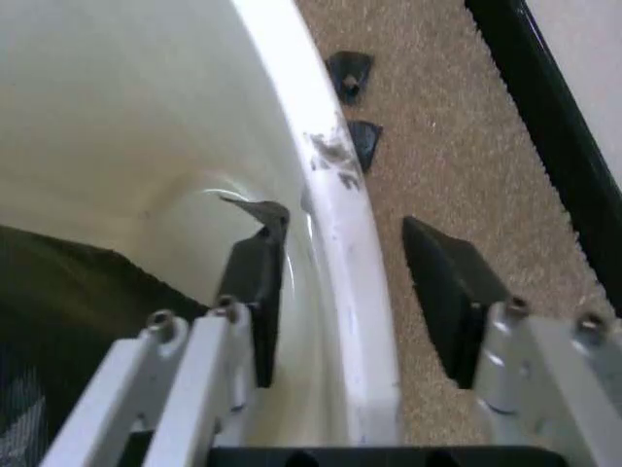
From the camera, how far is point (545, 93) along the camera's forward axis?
290mm

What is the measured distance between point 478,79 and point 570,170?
108 millimetres

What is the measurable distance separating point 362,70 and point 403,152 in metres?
0.078

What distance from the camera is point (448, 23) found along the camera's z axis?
0.328 metres

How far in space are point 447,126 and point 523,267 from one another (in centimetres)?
12.9

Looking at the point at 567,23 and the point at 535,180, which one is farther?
the point at 535,180

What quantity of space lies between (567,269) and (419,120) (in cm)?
18.3

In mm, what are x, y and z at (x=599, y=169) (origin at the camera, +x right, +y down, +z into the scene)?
(254, -43, 274)

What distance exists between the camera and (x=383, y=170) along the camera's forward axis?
32.8 centimetres

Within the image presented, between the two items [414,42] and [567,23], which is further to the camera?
[414,42]

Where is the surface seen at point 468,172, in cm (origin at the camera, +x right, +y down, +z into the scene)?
(16.4, -4.8, 32.2)

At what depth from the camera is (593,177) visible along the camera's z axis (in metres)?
0.281

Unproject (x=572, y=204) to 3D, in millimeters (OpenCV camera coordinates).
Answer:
(257, -23, 305)

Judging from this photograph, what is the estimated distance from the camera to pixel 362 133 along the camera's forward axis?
0.328 metres

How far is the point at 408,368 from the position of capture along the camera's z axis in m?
0.312

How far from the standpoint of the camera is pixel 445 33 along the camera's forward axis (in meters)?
0.328

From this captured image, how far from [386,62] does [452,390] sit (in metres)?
0.257

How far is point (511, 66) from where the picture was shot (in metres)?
0.310

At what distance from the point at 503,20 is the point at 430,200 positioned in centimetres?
14.3

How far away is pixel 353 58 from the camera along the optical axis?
33.3 cm
